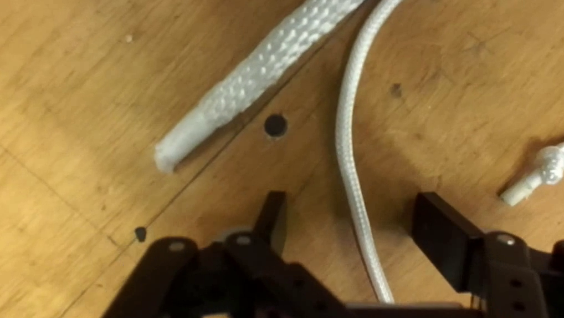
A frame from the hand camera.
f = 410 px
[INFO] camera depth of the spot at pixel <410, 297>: 18 cm
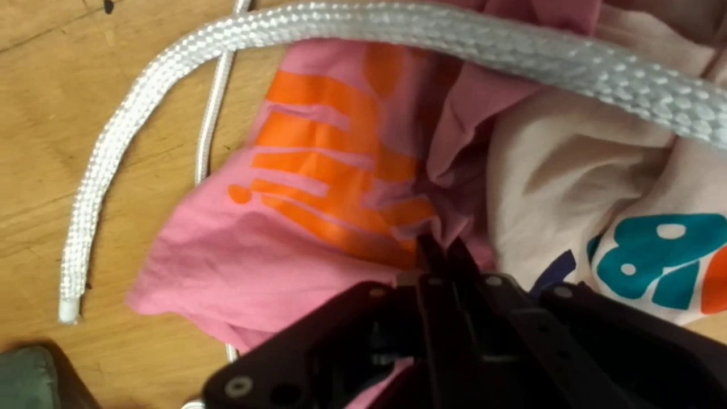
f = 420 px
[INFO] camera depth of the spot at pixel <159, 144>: 23 cm
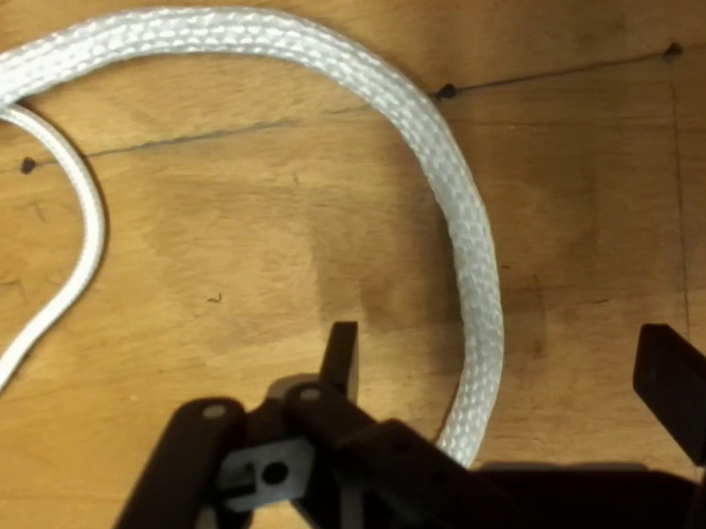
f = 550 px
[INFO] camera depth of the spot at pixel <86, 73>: 19 cm
